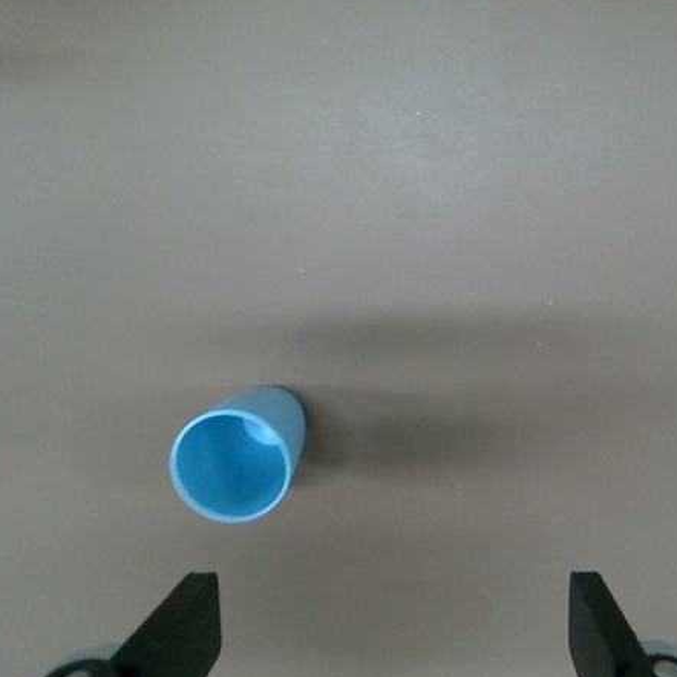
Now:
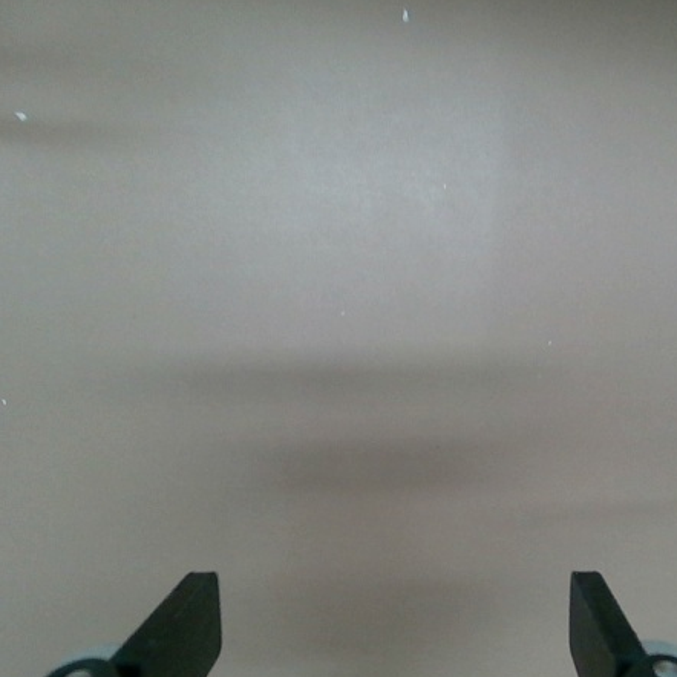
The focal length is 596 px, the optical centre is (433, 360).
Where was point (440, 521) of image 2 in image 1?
[423, 510]
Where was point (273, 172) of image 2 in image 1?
[212, 101]
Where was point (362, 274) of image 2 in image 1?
[322, 224]
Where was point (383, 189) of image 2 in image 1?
[343, 118]
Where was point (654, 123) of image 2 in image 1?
out of view
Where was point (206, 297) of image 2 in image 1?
[144, 253]
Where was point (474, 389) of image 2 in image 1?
[459, 360]
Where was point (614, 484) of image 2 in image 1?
[631, 474]
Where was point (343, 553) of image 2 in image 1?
[314, 542]
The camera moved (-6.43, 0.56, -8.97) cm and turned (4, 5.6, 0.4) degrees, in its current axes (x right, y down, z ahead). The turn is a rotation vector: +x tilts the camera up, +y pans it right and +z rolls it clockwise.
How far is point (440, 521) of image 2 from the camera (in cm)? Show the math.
In image 1: (423, 510)
Lens distortion: small
Corrected for the turn = (423, 510) rotated by (-4, -5.6, -0.4) degrees = (365, 557)
Parallax in x = 365 - 440 = -75 px
Pixels from centre = 365 - 433 = -68 px
Depth = (focal length × move right - pixels from centre × move ahead) / parallax = (596 × (-6.43) - (-68) × (-8.97)) / (-75) = (-3832.28 - 609.96) / (-75) = -4442.24 / (-75) = 59.2 cm
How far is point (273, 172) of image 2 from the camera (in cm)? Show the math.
In image 1: (212, 101)
Lens distortion: small
Corrected for the turn = (212, 101) rotated by (-4, -5.6, -0.4) degrees = (149, 141)
Parallax in x = 149 - 273 = -124 px
Pixels from centre = 149 - 433 = -284 px
Depth = (focal length × move right - pixels from centre × move ahead) / parallax = (596 × (-6.43) - (-284) × (-8.97)) / (-124) = (-3832.28 - 2547.48) / (-124) = -6379.76 / (-124) = 51.4 cm
